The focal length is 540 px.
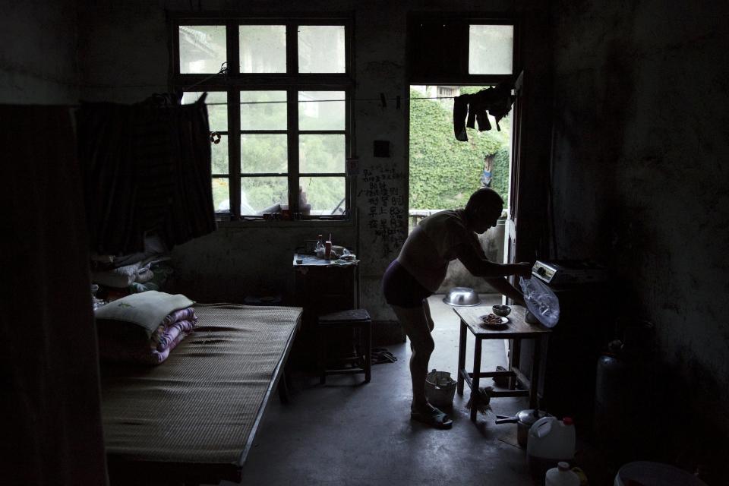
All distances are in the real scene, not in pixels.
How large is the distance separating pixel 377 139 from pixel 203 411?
3687mm

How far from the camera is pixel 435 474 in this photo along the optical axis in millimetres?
3422

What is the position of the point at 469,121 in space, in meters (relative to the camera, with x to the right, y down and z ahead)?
(1.00, -1.15, 5.09)

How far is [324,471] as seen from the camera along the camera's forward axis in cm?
344

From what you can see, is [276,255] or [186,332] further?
[276,255]

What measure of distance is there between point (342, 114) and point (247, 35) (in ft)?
4.20

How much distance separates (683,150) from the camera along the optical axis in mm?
3330

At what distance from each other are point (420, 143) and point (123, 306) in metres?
8.35

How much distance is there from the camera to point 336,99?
18.7ft

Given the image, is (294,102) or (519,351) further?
(294,102)

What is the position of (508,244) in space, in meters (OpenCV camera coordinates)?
(1.46, 0.01, 5.44)

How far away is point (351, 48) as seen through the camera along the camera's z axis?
5.60m

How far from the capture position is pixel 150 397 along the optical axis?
9.40 ft

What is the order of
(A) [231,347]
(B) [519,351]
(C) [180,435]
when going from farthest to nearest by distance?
(B) [519,351] > (A) [231,347] > (C) [180,435]

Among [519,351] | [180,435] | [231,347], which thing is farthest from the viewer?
[519,351]

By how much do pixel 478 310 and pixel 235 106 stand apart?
130 inches

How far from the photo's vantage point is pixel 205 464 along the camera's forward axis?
7.61ft

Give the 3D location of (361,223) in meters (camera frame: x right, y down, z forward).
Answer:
(-0.03, -0.21, 5.79)

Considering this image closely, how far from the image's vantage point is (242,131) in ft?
18.7

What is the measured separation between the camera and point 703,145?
3.14m

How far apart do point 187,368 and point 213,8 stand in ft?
12.8

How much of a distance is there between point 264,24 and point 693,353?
4.84 meters

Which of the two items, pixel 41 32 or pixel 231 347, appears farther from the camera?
pixel 41 32
